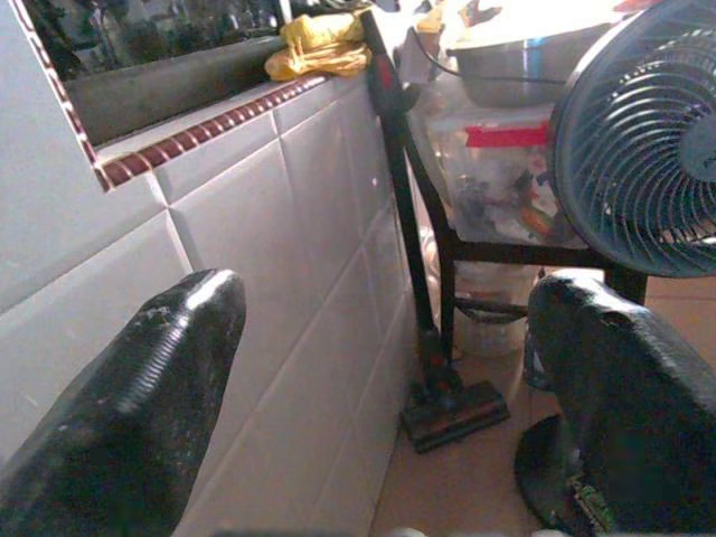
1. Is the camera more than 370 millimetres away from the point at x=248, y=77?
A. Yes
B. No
A
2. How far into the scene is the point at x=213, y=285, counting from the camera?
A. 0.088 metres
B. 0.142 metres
A
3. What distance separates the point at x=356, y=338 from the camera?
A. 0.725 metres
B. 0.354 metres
A
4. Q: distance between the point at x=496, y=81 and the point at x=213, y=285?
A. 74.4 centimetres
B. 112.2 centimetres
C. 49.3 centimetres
A
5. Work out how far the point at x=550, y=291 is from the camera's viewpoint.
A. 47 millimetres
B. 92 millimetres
B
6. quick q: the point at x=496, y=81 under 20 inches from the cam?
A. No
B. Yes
A
